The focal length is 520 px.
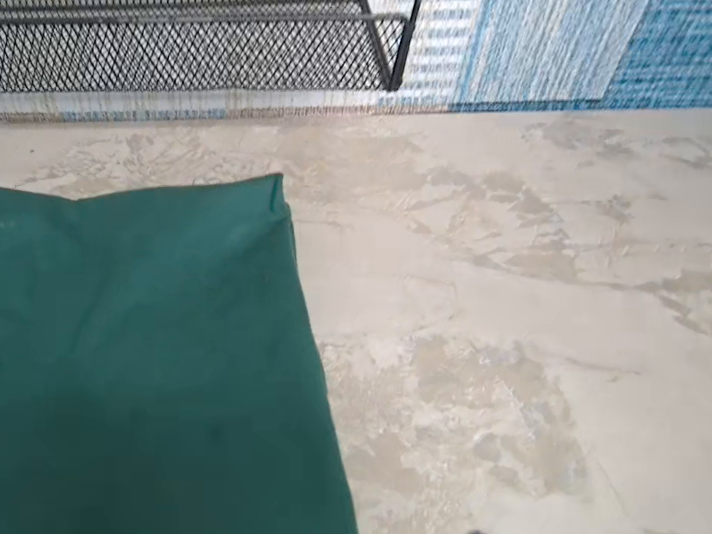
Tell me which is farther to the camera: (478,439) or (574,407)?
(574,407)

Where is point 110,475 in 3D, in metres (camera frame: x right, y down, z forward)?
(-0.103, 0.084, 0.200)

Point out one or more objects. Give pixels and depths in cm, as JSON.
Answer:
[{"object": "dark green t-shirt", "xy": [51, 376], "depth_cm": 22.6}]

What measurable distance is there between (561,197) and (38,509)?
0.381 m

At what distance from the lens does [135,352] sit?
0.800ft

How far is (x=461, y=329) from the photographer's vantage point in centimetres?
32.6

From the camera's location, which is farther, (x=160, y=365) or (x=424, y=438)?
(x=424, y=438)

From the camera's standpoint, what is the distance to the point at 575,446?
0.290 metres

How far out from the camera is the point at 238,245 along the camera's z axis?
0.297 metres

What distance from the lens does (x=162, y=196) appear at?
0.308 m

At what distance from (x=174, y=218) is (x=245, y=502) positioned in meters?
0.164

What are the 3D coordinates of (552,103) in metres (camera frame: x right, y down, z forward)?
(0.164, -0.138, 0.536)

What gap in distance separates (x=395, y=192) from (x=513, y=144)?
0.116 meters

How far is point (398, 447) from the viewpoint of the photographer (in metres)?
0.269

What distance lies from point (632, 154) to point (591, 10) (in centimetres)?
11.6

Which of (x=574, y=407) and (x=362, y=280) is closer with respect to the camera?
(x=574, y=407)

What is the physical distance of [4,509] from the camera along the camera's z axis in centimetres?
18.0

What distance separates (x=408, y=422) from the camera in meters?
0.279
